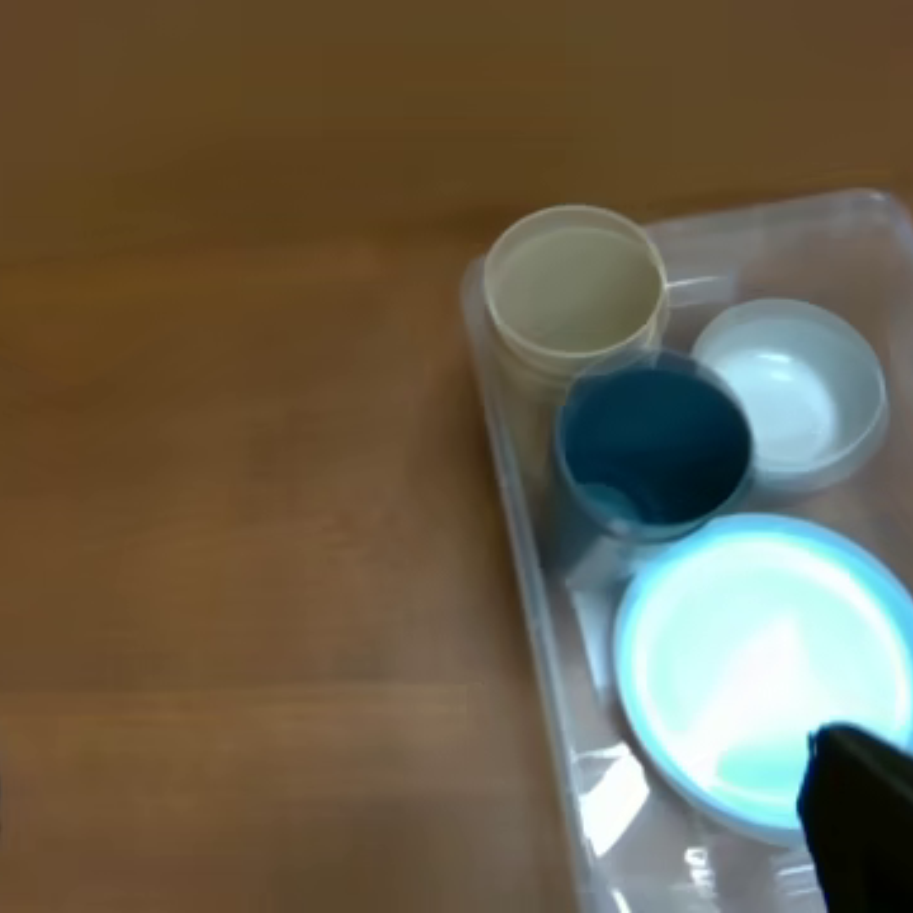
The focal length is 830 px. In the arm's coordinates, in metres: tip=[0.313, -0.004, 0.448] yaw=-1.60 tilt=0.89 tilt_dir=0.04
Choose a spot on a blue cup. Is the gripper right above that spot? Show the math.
Blue cup: at (653, 440)
Spot straight below the gripper: (462, 820)
Offset right in the image ≈ 0.111 m
Offset up in the image ≈ 0.192 m
Image right, in the arm's axes = (cos(yaw), sin(yaw)) = (cos(-1.60), sin(-1.60)) = (-0.029, -1.000)
Image up, in the arm's axes = (-sin(yaw), cos(yaw)) = (1.000, -0.029)
Move = offset right × image right + offset up × image up = 0.111 × (-0.029, -1.000) + 0.192 × (1.000, -0.029) = (0.189, -0.117) m
New position = tip + move = (0.313, -0.004) + (0.189, -0.117) = (0.502, -0.121) m
Distance to move = √(0.189² + (-0.117)²) = 0.222 m
Lined up (within 0.02 m)? 0.222 ≥ 0.02, so no
